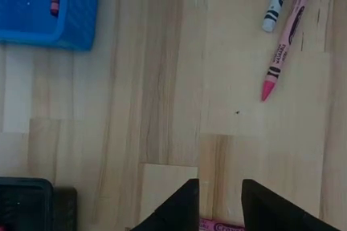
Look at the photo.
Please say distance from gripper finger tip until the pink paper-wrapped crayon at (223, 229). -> 9.4 cm.
